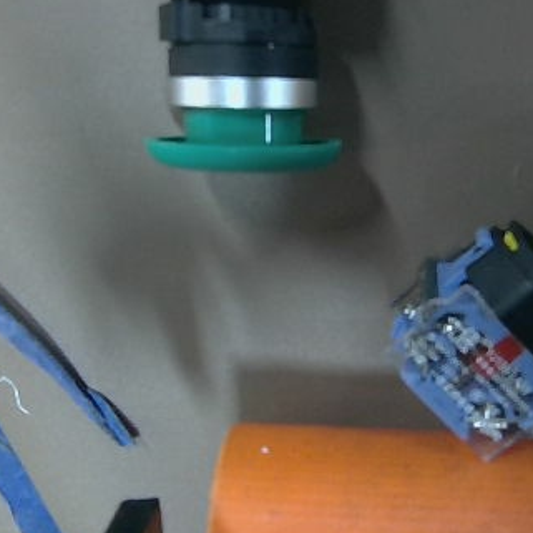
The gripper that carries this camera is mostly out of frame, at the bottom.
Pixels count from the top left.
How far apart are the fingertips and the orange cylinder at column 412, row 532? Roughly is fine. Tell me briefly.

I'd put it at 1 cm.

